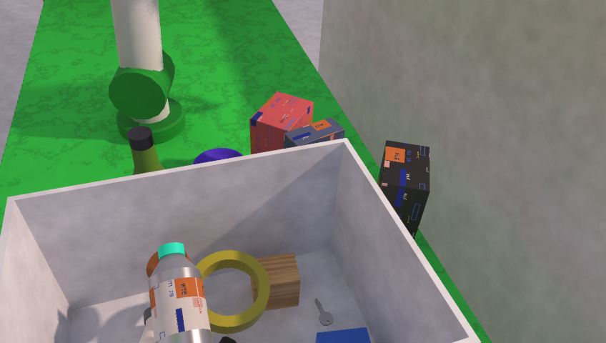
Depth reading at the key at (324, 314)? Roughly is fine.

about 0.65 m

what's the gap in depth from the block at (280, 281) to pixel (249, 108)
Roughly is fine.

about 0.42 m

Can you tell how far pixel (346, 23) is from the camera? Roughly is fine.

about 1.57 m

Tell me the distance from the viewpoint to the bottle at (178, 299). Roughly is fine.

about 0.49 m

